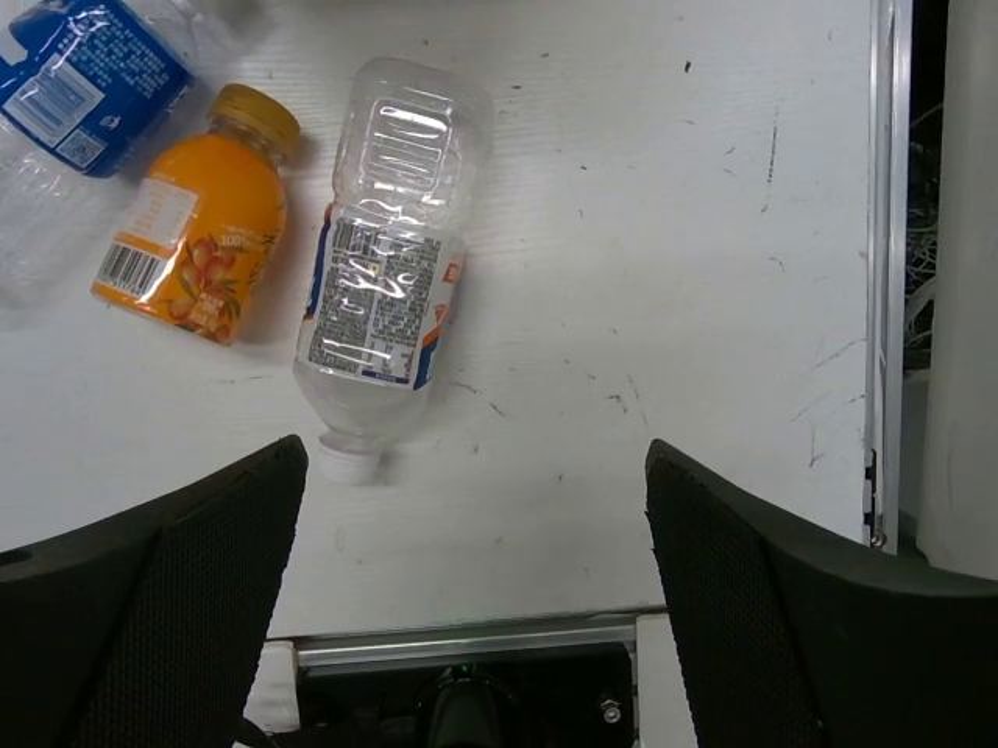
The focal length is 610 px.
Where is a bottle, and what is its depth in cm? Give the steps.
Position in the image: (417, 125)
Edges: (336, 479), (432, 69)
Size in the image = √((432 - 336)² + (479 - 69)²) = 421 px
True size ≈ 19.6 cm
Distance from the camera = focal length × true size / size in the image = 610 × 19.6 / 421 = 28.4 cm
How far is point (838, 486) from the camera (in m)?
0.36
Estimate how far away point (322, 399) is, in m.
0.28
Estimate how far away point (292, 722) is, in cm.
36.3
